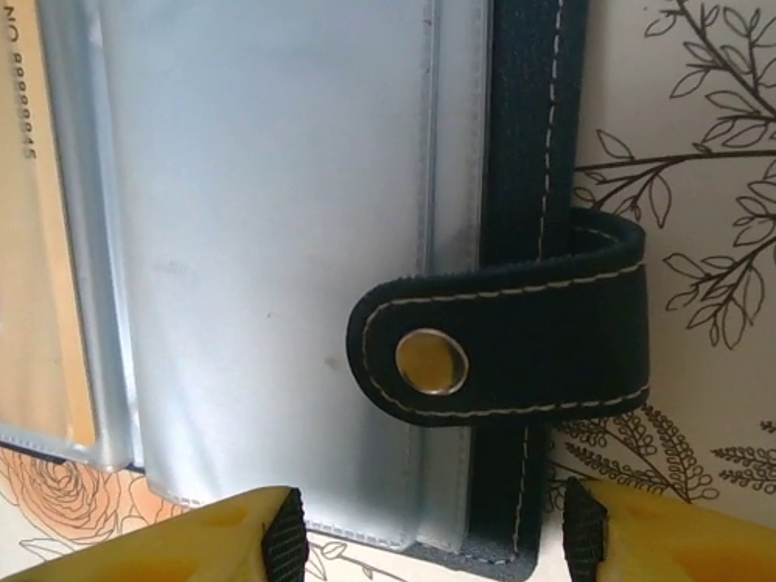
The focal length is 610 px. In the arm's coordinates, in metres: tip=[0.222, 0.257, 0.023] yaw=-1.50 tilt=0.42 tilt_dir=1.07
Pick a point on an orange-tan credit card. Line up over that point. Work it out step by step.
Orange-tan credit card: at (6, 364)
Where the gripper would land: (452, 483)
Error right in the picture ≈ -0.093 m
Error up in the picture ≈ 0.013 m
Picture right, in the arm's axes = (cos(yaw), sin(yaw)) = (cos(-1.50), sin(-1.50)) = (0.071, -0.997)
Picture up, in the arm's axes = (-sin(yaw), cos(yaw)) = (0.997, 0.071)
Move = error right × picture right + error up × picture up = -0.093 × (0.071, -0.997) + 0.013 × (0.997, 0.071) = (0.006, 0.094) m
Goal = tip + move = (0.222, 0.257) + (0.006, 0.094) = (0.228, 0.351) m
Length of the move = √(0.006² + 0.094²) = 0.094 m
Lined up already (within 0.02 m)? 0.094 ≥ 0.02, so no
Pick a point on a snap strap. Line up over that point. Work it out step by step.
Snap strap: at (535, 341)
Where the gripper would land: (452, 483)
Error right in the picture ≈ 0.015 m
Error up in the picture ≈ 0.031 m
Picture right, in the arm's axes = (cos(yaw), sin(yaw)) = (cos(-1.50), sin(-1.50)) = (0.071, -0.997)
Picture up, in the arm's axes = (-sin(yaw), cos(yaw)) = (0.997, 0.071)
Move = error right × picture right + error up × picture up = 0.015 × (0.071, -0.997) + 0.031 × (0.997, 0.071) = (0.032, -0.013) m
Goal = tip + move = (0.222, 0.257) + (0.032, -0.013) = (0.254, 0.244) m
Length of the move = √(0.032² + (-0.013)²) = 0.035 m
Lined up already (within 0.02 m)? 0.035 ≥ 0.02, so no
